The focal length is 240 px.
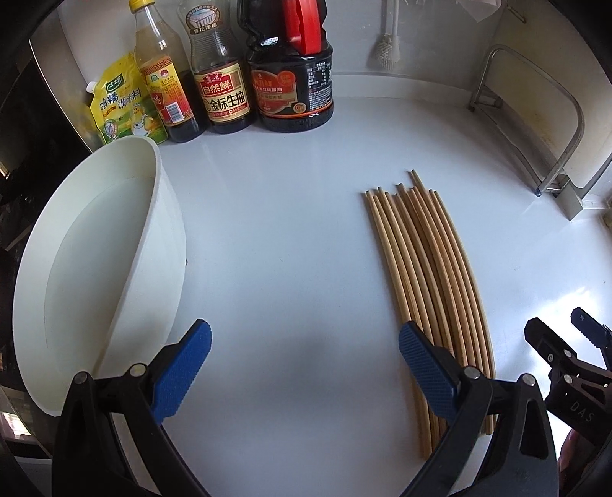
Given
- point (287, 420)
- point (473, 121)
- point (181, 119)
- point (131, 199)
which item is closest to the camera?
point (287, 420)

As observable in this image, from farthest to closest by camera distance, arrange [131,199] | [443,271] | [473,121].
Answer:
[473,121] → [131,199] → [443,271]

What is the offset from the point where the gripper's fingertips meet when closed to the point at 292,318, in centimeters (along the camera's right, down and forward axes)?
(-0.9, 1.1, 3.7)

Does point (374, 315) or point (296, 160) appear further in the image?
point (296, 160)

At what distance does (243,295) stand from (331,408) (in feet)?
0.36

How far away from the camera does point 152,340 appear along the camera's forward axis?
12.7 cm

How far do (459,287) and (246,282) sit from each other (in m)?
0.18

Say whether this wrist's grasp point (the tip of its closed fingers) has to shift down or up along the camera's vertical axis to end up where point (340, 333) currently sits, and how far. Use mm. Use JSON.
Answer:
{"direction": "down", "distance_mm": 21}

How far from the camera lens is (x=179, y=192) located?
0.773 feet

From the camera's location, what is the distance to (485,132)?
0.874 ft

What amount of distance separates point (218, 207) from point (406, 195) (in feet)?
0.61

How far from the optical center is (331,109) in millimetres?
260

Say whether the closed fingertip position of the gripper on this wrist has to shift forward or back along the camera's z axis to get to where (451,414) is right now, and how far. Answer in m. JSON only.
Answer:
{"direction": "back", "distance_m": 0.077}

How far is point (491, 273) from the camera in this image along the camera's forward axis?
0.17m

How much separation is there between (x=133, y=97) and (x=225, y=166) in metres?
0.22

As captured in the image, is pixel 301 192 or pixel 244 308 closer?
pixel 244 308

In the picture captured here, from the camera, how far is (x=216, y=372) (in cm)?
15.2

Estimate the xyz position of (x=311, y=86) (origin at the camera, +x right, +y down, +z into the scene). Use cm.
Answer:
(0.6, -18.6, 20.8)

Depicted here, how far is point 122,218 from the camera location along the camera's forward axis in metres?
0.20

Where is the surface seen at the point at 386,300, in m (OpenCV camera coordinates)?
(0.062, 0.034, 0.169)

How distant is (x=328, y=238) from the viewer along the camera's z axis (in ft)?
0.64

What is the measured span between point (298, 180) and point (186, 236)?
124 millimetres

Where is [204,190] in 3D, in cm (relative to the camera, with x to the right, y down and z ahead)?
(-11.0, -7.1, 23.2)

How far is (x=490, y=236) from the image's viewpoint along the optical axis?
0.608 feet

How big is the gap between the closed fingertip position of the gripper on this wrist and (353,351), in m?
0.05

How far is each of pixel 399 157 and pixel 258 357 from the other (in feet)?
0.81

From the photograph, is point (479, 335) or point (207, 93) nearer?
point (479, 335)
